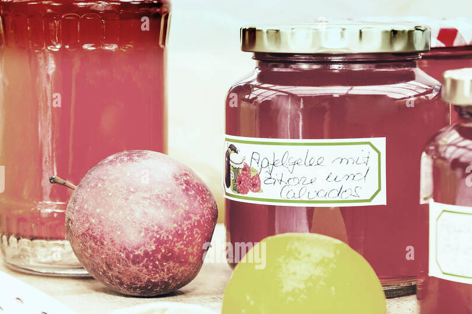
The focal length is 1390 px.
viewer distance to the jar of red jelly at (x=334, y=142) (cm) = 53.1
measured depth of the gold metal lid at (x=338, y=38) (cm) = 52.8
the yellow lemon at (x=305, y=308) camera depth (cm) = 47.9
the point at (x=68, y=173) camera range (cm) = 61.5
sensor-to-point at (x=409, y=152) distance (cm) = 54.5
distance camera to the point at (x=256, y=214) (cm) = 55.6
camera-to-point at (x=50, y=229) distance (cm) = 62.6
line length the jar of red jelly at (x=334, y=142) to the yellow lemon at (x=305, y=308) (cm) = 8.3
